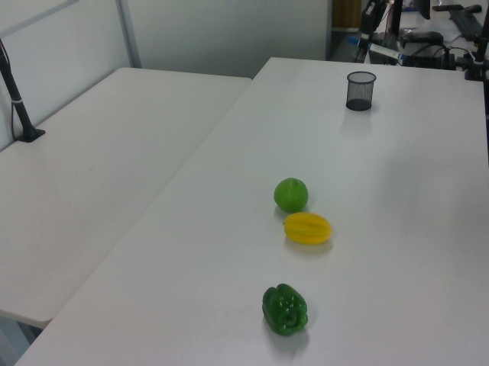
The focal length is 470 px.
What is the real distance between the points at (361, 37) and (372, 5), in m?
0.087
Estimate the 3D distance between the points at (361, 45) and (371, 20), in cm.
8.4
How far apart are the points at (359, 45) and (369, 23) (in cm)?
8.0
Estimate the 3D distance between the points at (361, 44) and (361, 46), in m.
0.004
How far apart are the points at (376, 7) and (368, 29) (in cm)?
5.0
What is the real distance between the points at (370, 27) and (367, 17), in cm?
2.9
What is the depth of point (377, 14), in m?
1.071
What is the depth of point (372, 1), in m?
1.048
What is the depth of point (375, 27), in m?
1.114
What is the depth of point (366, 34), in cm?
110.3
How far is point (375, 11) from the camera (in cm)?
105.4
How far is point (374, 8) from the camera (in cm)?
104.8
